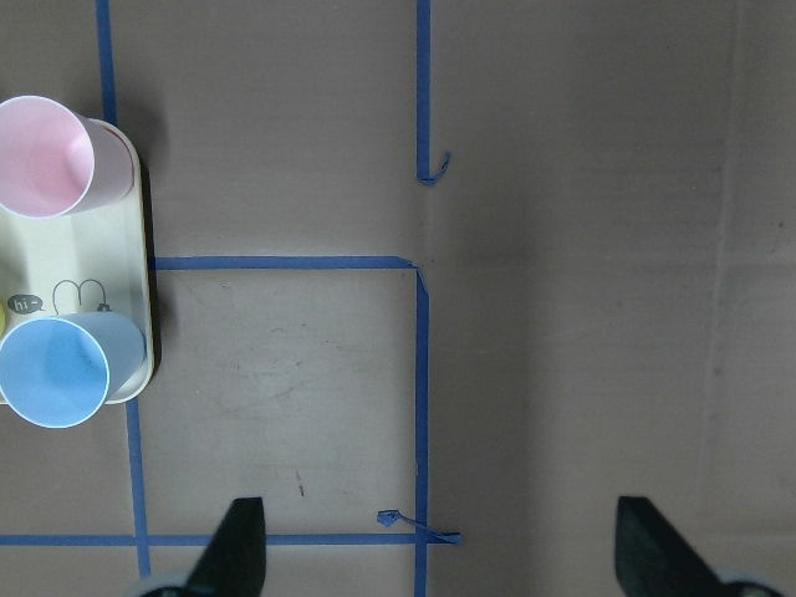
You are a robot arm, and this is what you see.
(1) to reach the blue cup at (56, 371) do the jaws go right? Yes or no?
Solution: no
(2) Which direction along each gripper axis, and how far, to get the fingertips on the pink cup at (44, 154)?
Solution: 0.277 m left, 0.134 m up and 0.278 m forward
(3) How much does the wrist need to advance for the fingertips to be even with the blue cup at (56, 371)?
Solution: 0.273 m
